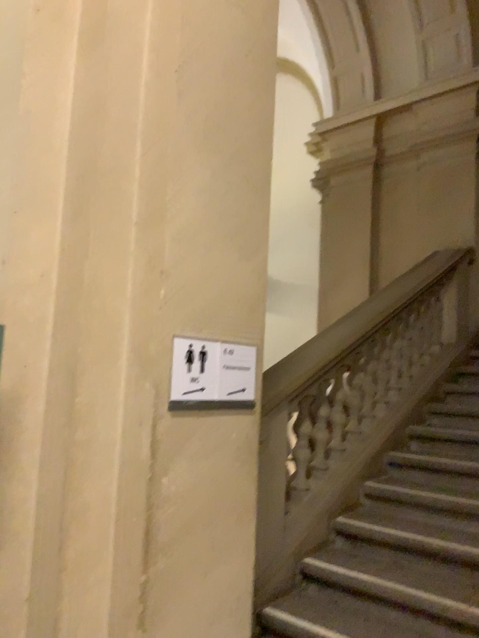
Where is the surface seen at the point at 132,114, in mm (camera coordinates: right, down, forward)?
(-374, -699, 1846)

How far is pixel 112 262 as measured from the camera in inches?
69.5

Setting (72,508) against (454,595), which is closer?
(72,508)

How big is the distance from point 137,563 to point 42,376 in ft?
2.16

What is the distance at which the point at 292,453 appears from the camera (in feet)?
9.77

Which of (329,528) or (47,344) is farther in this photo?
(329,528)

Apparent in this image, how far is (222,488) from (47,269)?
3.16 ft

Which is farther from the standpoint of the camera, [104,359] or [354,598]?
[354,598]

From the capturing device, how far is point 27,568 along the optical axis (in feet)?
5.48

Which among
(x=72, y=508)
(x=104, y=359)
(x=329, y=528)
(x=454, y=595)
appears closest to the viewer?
(x=72, y=508)

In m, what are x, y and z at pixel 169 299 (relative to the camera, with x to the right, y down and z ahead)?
(-0.23, -0.06, 1.74)

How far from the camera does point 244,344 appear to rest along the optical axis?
201 cm

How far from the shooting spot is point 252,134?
2.09m

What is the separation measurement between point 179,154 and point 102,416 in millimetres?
901

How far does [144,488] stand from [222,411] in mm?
386

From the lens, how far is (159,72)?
1843 mm

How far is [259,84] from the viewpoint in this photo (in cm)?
214

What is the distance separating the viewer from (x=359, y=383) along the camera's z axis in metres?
3.71

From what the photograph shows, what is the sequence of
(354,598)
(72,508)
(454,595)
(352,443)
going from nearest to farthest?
(72,508) → (454,595) → (354,598) → (352,443)

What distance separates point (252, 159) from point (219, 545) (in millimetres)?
1436

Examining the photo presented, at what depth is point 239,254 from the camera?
2.01 m

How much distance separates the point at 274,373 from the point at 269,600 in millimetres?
1131

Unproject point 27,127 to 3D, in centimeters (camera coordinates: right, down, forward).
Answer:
(-70, -62, 175)
